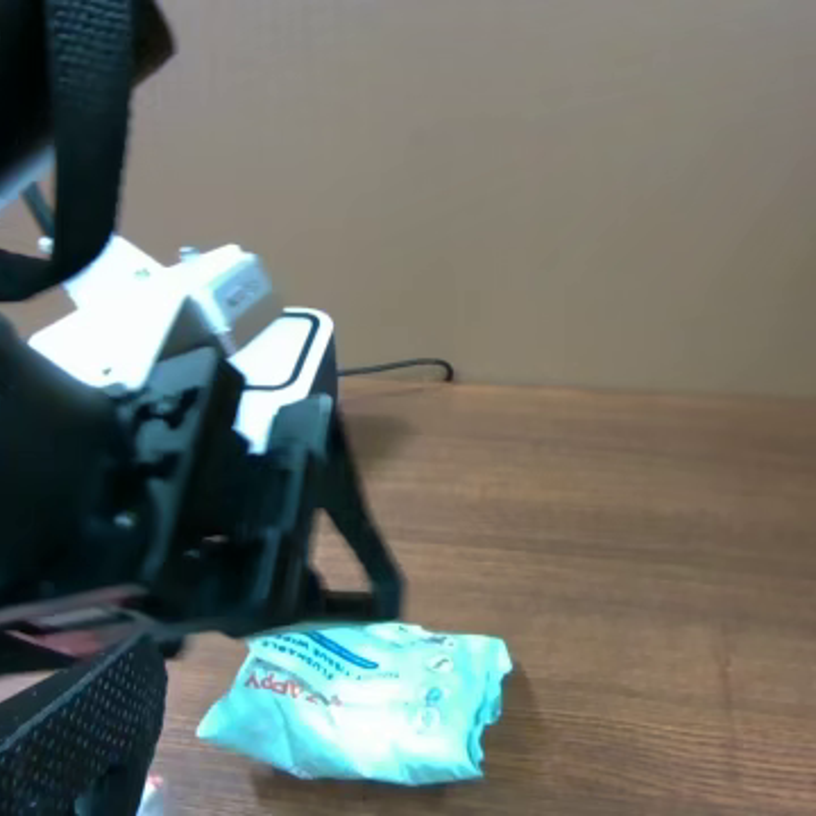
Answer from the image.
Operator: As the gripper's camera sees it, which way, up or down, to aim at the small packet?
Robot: Down, in its own frame.
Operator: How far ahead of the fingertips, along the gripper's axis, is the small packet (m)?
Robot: Approx. 0.141 m.
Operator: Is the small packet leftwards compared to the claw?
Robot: yes
